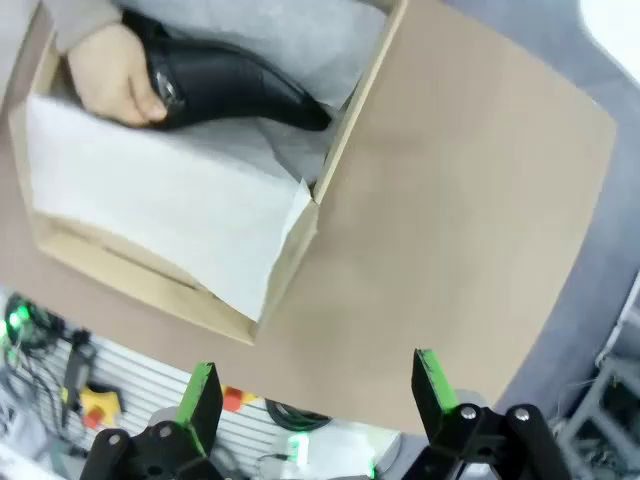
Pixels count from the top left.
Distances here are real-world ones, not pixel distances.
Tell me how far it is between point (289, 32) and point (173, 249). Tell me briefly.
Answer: Best guess: 26.5 cm.
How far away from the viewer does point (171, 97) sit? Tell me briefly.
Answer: 29.5 cm from the camera.
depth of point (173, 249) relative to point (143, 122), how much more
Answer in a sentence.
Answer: It's 9.9 cm farther away.
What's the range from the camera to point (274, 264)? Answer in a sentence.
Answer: I'd estimate 36.1 cm.
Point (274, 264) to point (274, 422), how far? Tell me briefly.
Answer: ~42.9 cm
